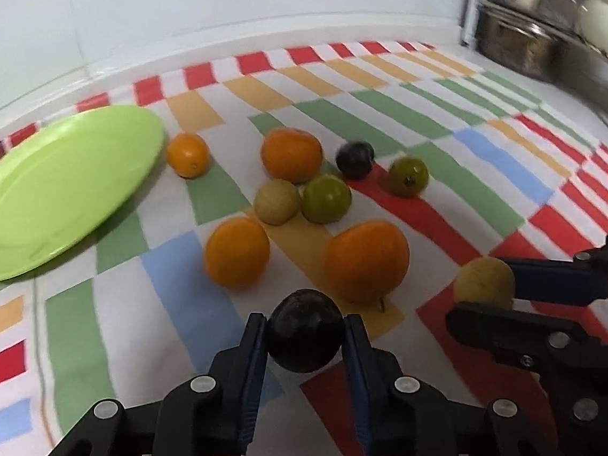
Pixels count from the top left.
> Sorting by position in the frame with the lowest in the image listed first, which of the small yellowish fruit at (277, 202) or the dark plum comes first?
the dark plum
> Would shoving the striped cloth at (495, 156) leftward bring it closer to the middle of the picture?
yes
> Is the right half of the image free of the part of the striped cloth at (495, 156)?
no
